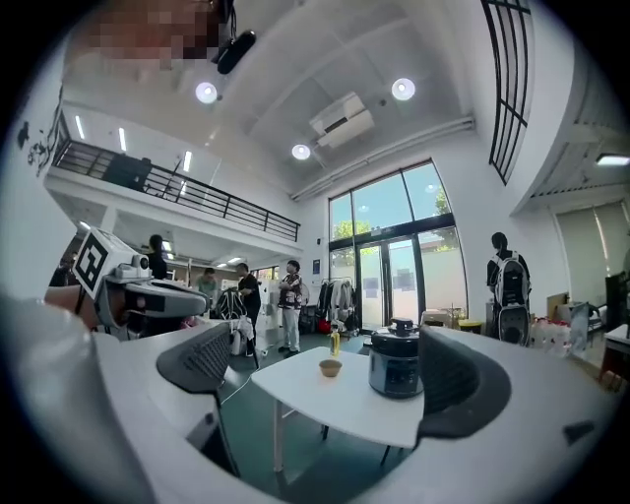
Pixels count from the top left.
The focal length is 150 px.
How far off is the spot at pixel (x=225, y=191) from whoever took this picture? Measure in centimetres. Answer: 540.8 centimetres
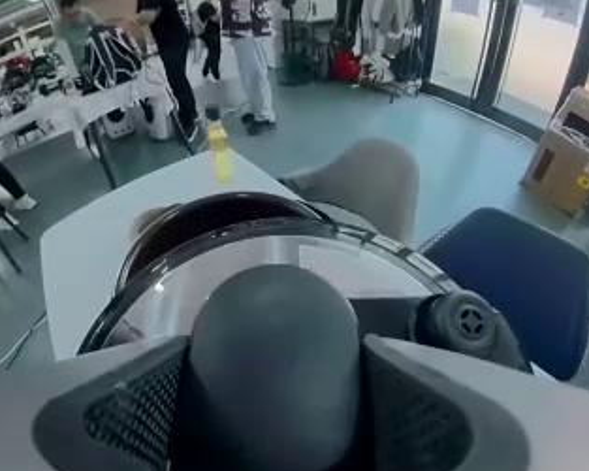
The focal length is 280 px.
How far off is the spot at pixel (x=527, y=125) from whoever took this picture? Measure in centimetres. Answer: 315.6 centimetres
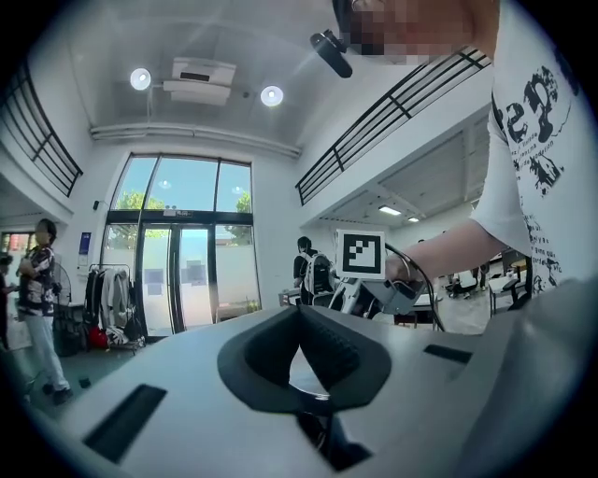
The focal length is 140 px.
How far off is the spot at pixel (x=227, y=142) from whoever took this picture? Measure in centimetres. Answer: 454.2 centimetres
